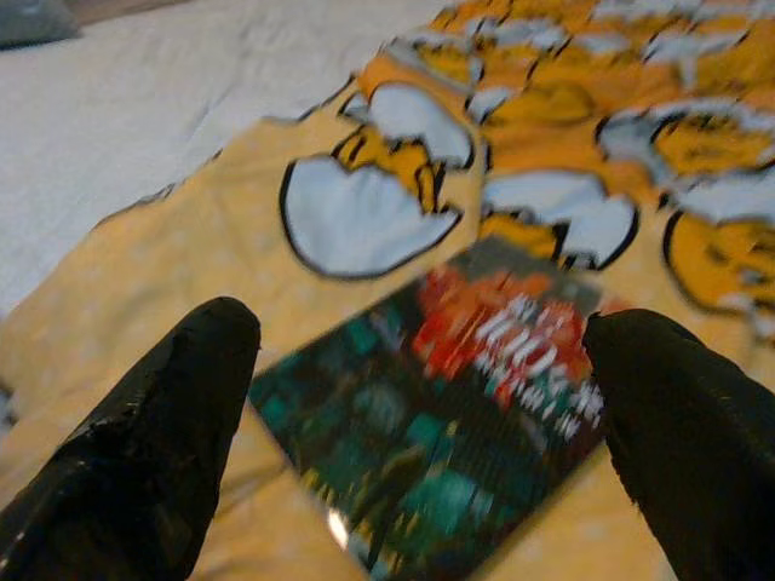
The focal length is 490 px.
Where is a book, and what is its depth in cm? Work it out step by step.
Pixel: (431, 418)
Opposite edges: (393, 294), (528, 514)
Size in the image = sqrt((528 - 393)**2 + (514 - 294)**2) = 258 px
Physical size ~ 13.7 cm
Distance from the camera = focal length * physical size / size in the image = 490 * 13.7 / 258 = 26.0 cm
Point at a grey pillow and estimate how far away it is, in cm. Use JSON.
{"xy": [28, 21], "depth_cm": 93.2}
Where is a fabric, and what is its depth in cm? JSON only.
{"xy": [596, 133], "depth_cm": 45.9}
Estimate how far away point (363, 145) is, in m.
0.39
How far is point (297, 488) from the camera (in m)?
0.22
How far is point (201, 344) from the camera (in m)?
0.08
